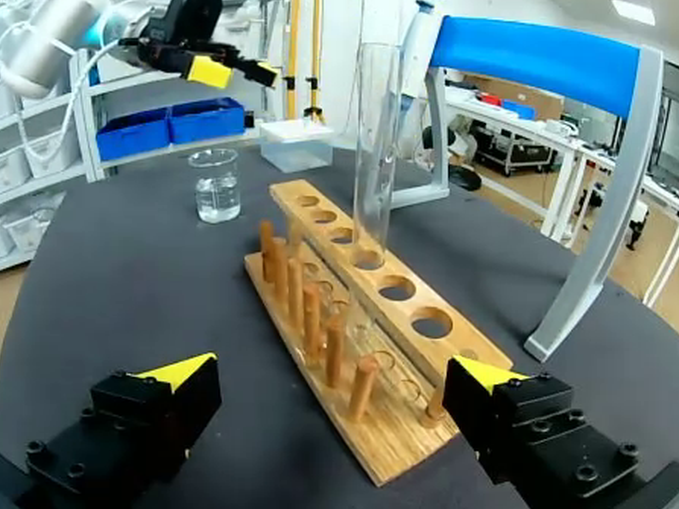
[request] At what distance from the camera does the spot at pixel column 363, row 164 appear?
[reply] Approx. 0.159 m
[request] How much farther from the camera is the spot at pixel column 535, row 169 than the spot at pixel column 412, row 341?
[reply] Approx. 3.058 m
[request] The spot at pixel column 131, row 210: less than 0.65 m from camera?
[reply] Yes
[request] Check which of the spot at pixel column 166, row 318 and the spot at pixel column 107, row 122 is farther from the camera.
[reply] The spot at pixel column 107, row 122
